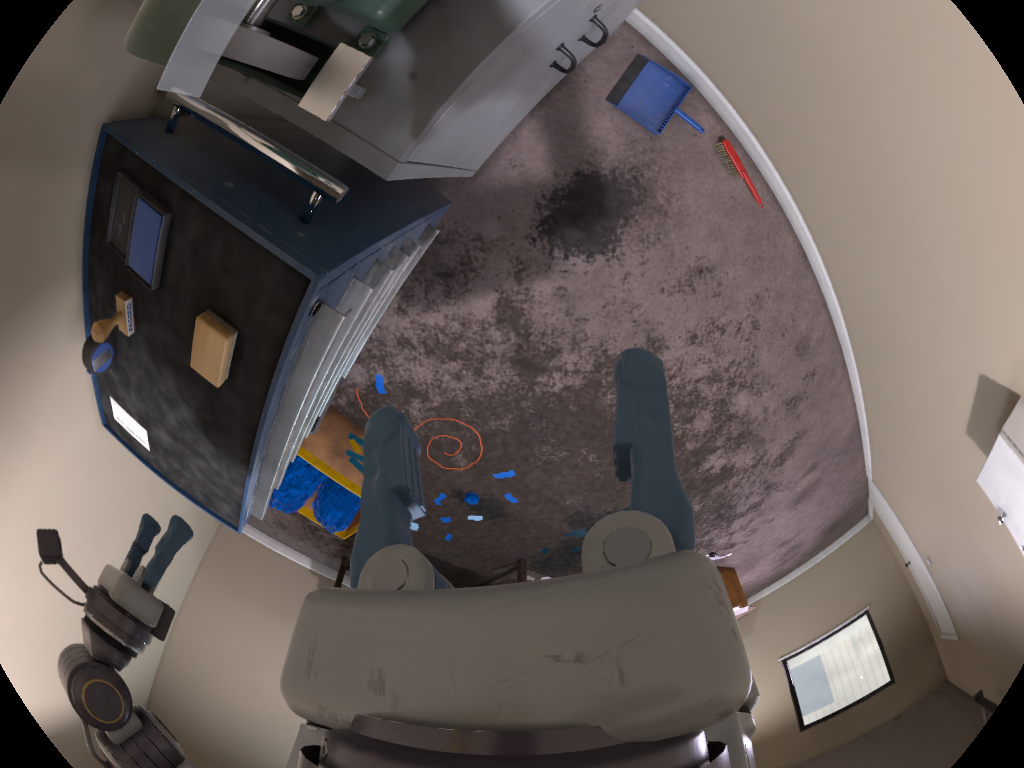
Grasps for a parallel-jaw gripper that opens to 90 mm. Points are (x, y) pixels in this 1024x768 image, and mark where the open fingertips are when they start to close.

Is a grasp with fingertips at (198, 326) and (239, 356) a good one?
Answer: Yes

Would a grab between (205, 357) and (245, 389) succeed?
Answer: No

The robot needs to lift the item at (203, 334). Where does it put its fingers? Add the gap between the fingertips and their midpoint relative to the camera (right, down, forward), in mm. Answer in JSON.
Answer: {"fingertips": [[200, 307], [242, 348]], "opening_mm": 80, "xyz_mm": [-341, -66, 310]}

